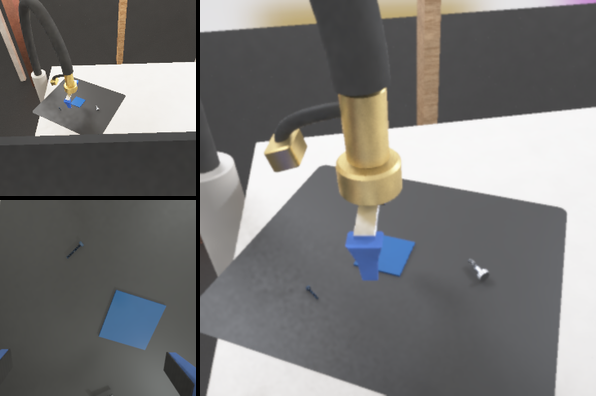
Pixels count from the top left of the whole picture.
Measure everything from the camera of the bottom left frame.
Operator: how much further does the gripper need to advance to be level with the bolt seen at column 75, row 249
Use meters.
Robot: 0.075 meters.
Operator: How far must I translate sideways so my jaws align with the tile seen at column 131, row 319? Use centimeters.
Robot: Right: 5.2 centimeters.
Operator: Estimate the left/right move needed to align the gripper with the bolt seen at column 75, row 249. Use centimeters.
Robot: Left: 1.4 centimeters.
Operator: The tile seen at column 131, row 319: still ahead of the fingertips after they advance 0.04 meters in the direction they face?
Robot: Yes.
